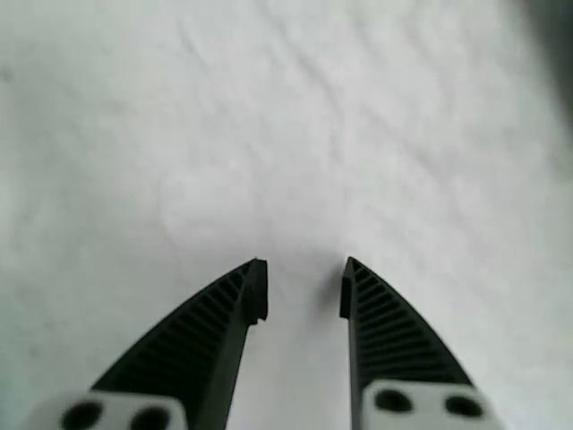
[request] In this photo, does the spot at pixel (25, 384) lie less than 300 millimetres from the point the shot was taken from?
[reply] yes
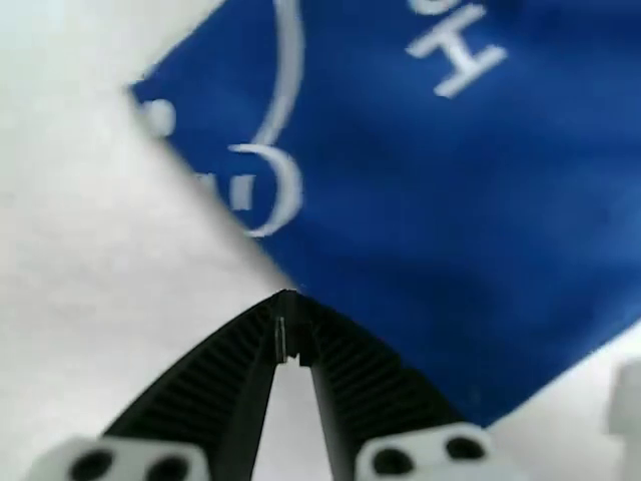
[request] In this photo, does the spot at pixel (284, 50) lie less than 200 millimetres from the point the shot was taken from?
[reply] yes
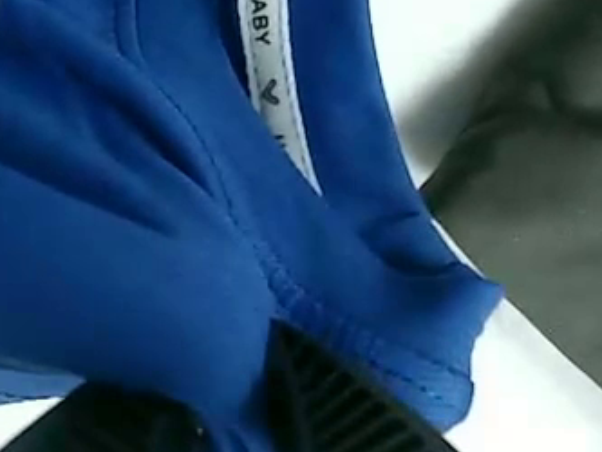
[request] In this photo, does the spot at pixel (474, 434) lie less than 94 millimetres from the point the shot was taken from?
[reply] no
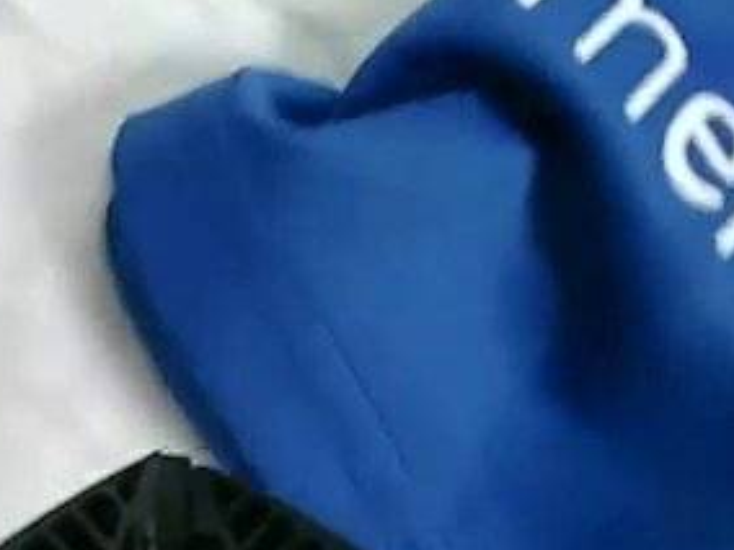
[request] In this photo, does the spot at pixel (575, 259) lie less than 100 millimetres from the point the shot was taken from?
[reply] no
